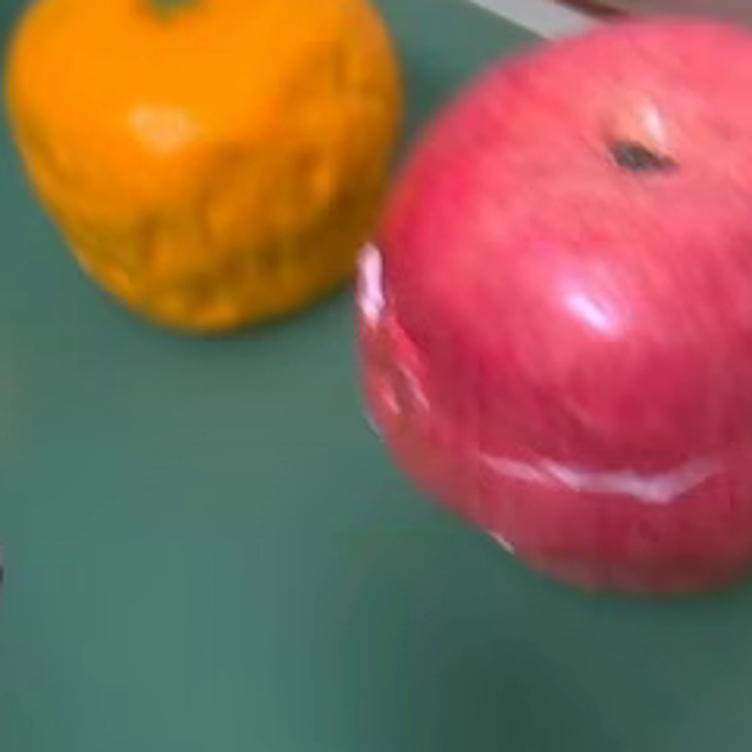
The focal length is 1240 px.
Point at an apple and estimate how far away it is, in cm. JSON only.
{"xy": [637, 333], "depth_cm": 14.5}
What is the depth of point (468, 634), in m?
0.190
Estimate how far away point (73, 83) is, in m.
0.200
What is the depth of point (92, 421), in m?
0.226
